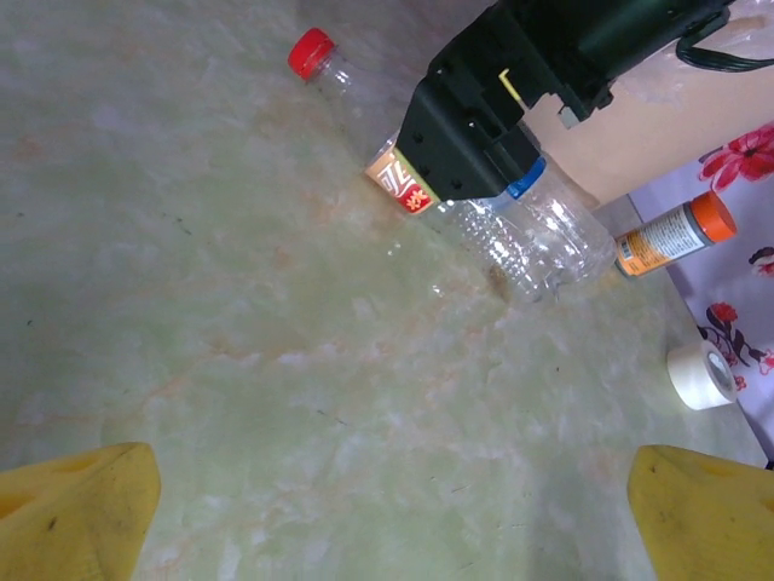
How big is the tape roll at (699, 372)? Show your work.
Real size ≈ 6.5 cm
Edges: (690, 344), (712, 407)
Apparent size = √((712 - 690)² + (407 - 344)²) = 67 px
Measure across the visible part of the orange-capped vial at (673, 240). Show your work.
Real size ≈ 4.9 cm
Edges: (661, 215), (682, 257)
Apparent size = √((682 - 661)² + (257 - 215)²) = 47 px
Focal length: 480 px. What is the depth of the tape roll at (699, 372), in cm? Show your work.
Distance from the camera = focal length × real size / apparent size = 480 × 6.5 / 67 = 46.6 cm
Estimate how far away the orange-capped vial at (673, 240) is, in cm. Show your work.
Distance from the camera = focal length × real size / apparent size = 480 × 4.9 / 47 = 50.0 cm
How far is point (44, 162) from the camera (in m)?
0.207
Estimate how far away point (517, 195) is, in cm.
36.5
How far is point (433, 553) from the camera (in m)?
0.244
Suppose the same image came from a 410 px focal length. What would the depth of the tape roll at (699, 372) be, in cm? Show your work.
Distance from the camera = focal length × real size / apparent size = 410 × 6.5 / 67 = 39.8 cm
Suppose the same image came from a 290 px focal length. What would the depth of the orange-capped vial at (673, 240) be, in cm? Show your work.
Distance from the camera = focal length × real size / apparent size = 290 × 4.9 / 47 = 30.2 cm
